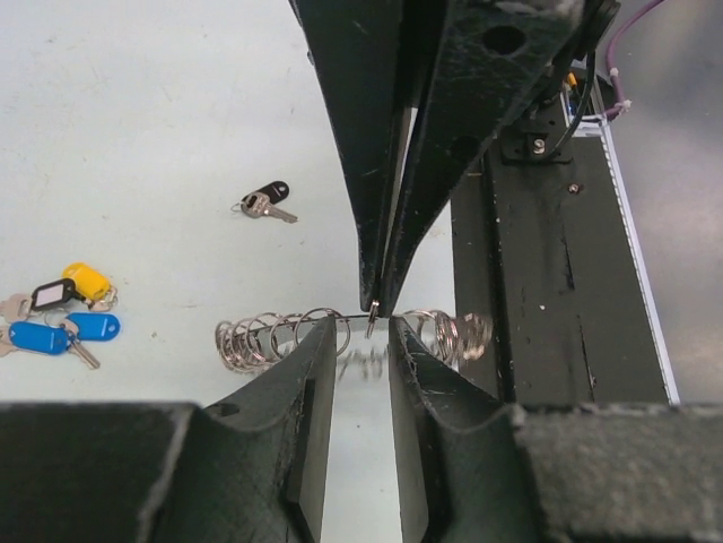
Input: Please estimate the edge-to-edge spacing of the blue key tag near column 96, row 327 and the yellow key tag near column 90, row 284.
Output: around 1.3 centimeters
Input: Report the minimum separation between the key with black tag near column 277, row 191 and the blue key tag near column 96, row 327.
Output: around 13.5 centimeters
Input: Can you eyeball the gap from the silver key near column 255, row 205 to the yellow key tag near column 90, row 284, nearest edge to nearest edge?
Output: around 12.7 centimeters
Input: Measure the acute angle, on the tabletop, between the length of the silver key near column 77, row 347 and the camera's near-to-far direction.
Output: around 38 degrees
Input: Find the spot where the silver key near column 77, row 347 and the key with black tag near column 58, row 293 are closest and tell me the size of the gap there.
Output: around 1.2 centimeters
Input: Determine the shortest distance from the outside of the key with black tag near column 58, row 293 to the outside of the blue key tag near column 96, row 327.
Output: around 0.9 centimeters
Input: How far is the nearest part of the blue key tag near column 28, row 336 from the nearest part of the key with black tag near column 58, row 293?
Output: around 1.5 centimeters
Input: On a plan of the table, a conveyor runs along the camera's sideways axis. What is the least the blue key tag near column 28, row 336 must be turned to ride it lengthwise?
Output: around 11 degrees
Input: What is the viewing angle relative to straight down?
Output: around 27 degrees
